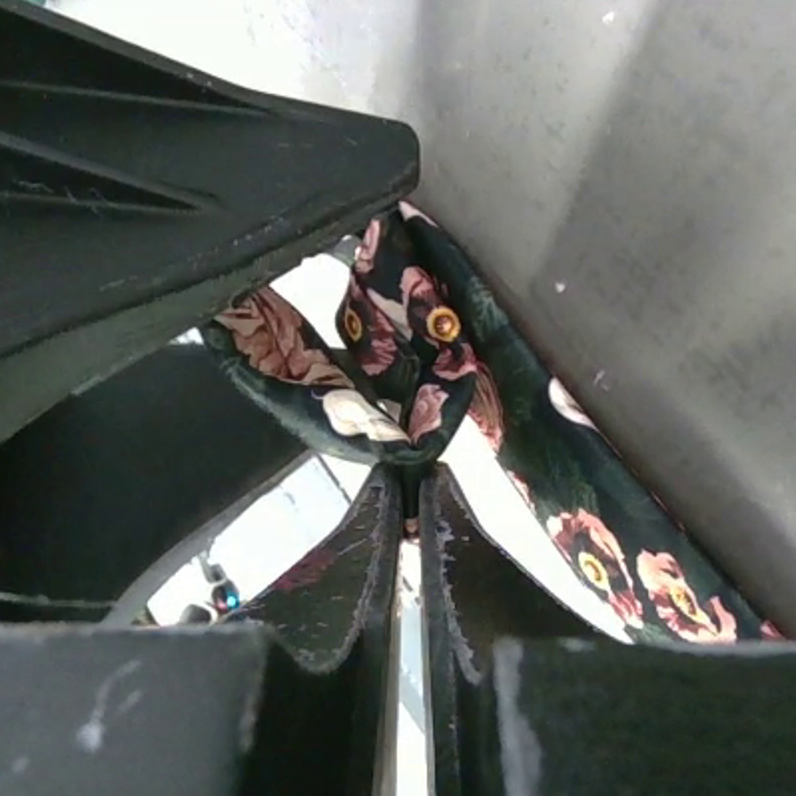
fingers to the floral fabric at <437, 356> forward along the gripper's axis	16 mm
